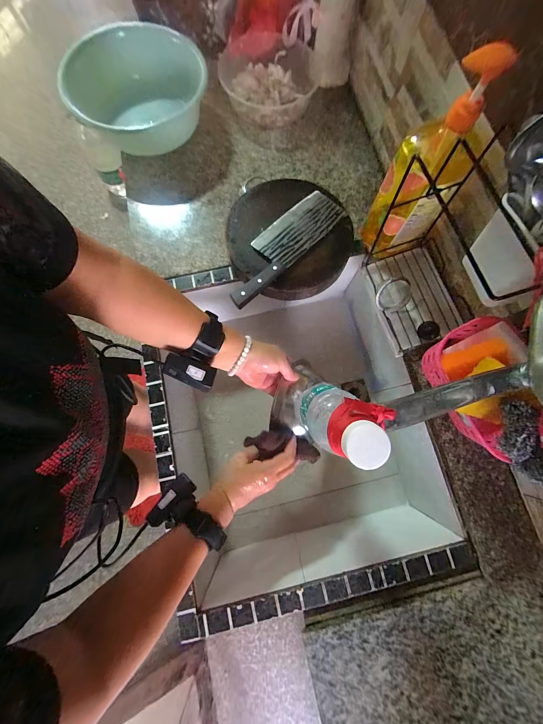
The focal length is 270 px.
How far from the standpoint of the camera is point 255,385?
1.456ft

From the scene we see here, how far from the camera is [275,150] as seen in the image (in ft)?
2.055

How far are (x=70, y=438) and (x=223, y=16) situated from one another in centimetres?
114.2

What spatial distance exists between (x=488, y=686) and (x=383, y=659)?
0.167 m

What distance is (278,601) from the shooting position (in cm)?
44.7

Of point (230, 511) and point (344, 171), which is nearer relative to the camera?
point (230, 511)

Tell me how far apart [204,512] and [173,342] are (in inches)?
9.28

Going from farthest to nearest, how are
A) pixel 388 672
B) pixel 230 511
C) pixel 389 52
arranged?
pixel 389 52 → pixel 388 672 → pixel 230 511

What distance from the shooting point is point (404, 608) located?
1.442ft

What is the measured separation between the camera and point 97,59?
1.959ft

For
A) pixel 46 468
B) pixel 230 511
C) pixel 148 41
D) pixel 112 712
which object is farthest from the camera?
pixel 112 712

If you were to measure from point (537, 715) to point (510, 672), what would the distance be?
66 mm

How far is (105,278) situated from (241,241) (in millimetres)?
305

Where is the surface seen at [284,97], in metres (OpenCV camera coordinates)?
(0.031, -0.633, 0.637)

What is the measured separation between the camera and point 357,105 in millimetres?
637

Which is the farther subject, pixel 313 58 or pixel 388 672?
pixel 313 58

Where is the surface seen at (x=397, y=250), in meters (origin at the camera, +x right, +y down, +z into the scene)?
(0.248, -0.220, 0.526)

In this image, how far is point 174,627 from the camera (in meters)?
1.000

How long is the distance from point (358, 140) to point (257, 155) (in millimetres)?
238

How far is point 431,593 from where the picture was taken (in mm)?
450

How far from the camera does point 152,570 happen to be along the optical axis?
1.002 feet

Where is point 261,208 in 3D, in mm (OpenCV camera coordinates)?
(-21, -312, 543)

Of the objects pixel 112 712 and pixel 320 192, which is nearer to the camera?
pixel 320 192
